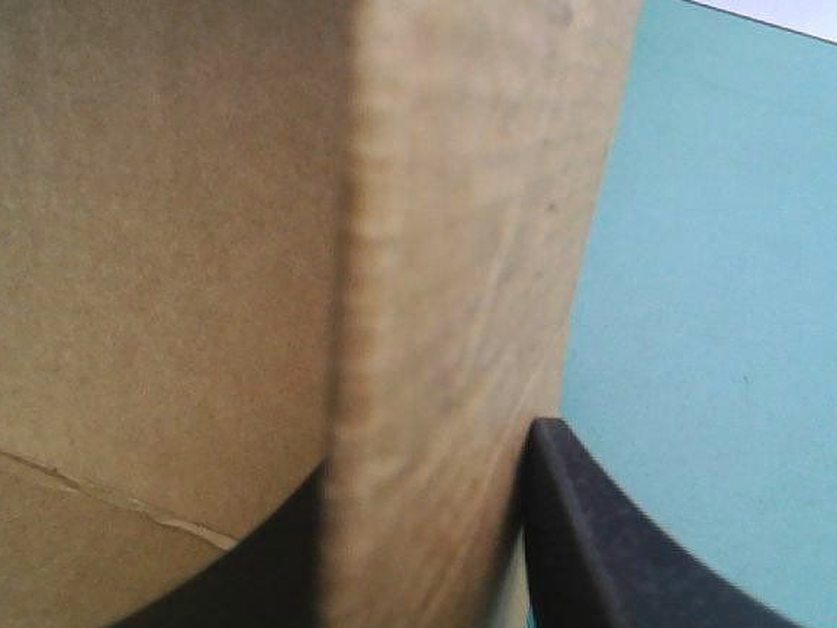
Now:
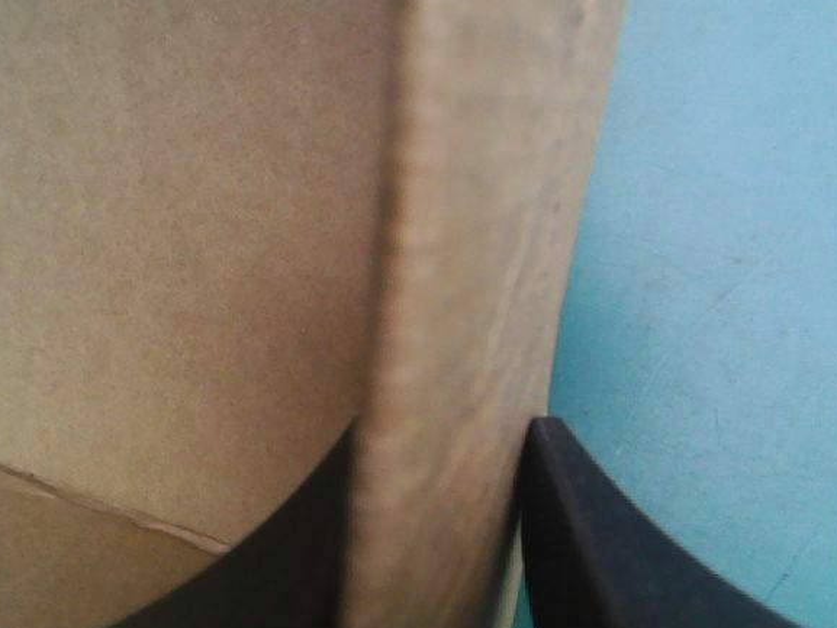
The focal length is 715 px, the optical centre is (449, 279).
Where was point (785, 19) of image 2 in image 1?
[580, 341]
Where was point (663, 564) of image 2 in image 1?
on the gripper
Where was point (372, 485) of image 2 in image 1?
moved
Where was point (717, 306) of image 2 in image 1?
hidden
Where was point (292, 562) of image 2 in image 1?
on the gripper
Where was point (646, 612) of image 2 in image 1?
on the gripper
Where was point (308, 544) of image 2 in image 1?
on the gripper
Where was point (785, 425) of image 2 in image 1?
hidden
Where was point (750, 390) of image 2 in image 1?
hidden
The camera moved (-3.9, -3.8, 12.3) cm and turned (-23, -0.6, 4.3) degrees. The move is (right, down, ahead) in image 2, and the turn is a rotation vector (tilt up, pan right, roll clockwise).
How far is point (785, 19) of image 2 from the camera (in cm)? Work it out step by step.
Same point in image 1: (580, 341)
Lens distortion: small
Corrected for the turn = (580, 341) rotated by (23, 0.6, -4.3) degrees = (588, 35)
Shift in x = 588 - 785 = -197 px
Pixels from centre = 588 - 449 = 139 px
Depth = (focal length · move right - pixels from centre · move ahead) / shift = (715 · (-3.9) - 139 · 12.3) / (-197) = (-2788.5 - 1709.7) / (-197) = -4498.2 / (-197) = 22.8 cm
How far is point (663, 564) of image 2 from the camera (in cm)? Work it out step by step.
Same point in image 1: it moves with the camera, so can't triangulate
Depth ≈ 7.7 cm
